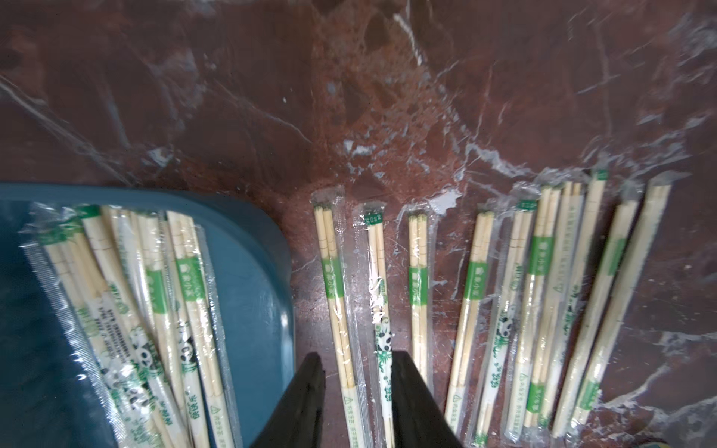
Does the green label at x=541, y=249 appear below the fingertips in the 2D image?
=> No.
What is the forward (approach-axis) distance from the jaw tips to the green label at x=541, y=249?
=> About 84mm, forward only.
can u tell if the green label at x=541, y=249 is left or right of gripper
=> right
